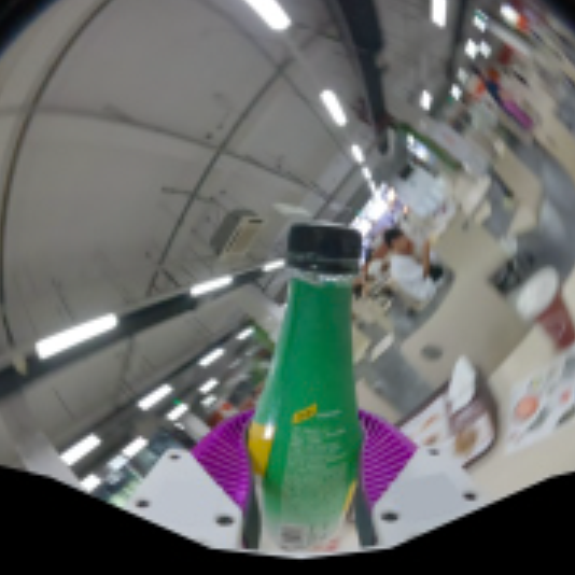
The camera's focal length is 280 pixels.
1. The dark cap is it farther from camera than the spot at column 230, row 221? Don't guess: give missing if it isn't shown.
No.
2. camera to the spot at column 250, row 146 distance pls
13.6 feet.
